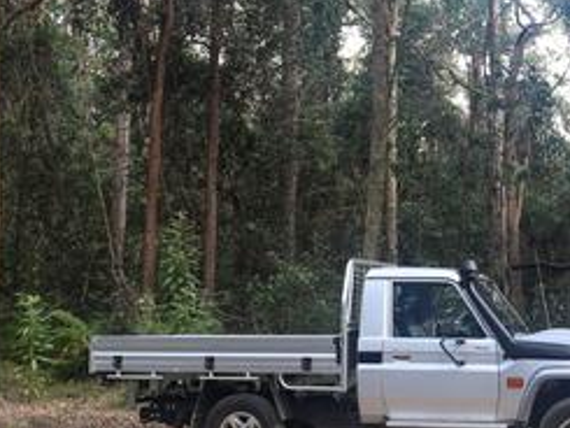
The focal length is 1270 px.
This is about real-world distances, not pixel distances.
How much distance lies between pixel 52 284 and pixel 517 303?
9703 mm

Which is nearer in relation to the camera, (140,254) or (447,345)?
(447,345)

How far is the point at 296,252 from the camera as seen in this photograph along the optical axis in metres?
28.8

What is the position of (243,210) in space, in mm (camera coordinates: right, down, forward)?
(-907, -79, 28239)

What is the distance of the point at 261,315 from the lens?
74.4ft

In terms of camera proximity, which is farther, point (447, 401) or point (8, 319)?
point (8, 319)

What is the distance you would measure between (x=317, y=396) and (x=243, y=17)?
13249 mm

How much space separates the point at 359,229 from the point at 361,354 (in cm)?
1894

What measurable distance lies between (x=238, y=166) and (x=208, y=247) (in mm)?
3345

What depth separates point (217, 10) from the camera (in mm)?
24323

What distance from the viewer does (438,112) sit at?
32052 millimetres

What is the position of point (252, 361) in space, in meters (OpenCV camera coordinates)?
(-0.32, 1.47, 12.79)

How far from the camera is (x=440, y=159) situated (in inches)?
1169

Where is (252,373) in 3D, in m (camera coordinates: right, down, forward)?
(-0.32, 1.58, 12.79)

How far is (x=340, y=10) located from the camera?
28.5m

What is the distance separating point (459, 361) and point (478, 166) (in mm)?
16062

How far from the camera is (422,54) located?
33982 millimetres

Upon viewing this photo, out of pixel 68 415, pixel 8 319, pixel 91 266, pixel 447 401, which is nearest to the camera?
pixel 447 401

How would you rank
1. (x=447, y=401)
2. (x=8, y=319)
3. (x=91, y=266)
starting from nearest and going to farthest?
(x=447, y=401) < (x=8, y=319) < (x=91, y=266)

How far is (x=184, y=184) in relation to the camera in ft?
90.4

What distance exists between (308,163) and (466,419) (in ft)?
56.5

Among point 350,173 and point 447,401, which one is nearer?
point 447,401

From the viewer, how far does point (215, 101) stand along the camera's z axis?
24.6 metres
